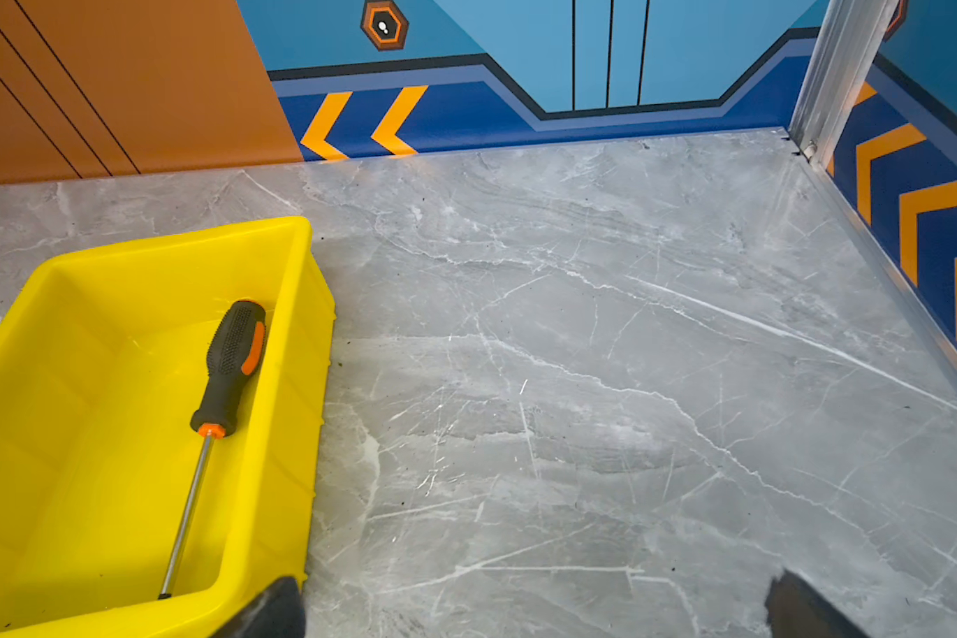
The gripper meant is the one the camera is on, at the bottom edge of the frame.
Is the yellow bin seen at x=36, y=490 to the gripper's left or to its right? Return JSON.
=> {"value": "left"}
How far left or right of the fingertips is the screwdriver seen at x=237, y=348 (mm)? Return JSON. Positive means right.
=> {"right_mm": -208}
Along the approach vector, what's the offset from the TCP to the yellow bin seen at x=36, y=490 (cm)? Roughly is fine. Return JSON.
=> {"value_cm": 15}
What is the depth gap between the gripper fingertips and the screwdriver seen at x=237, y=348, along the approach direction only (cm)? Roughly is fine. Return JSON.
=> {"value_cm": 22}
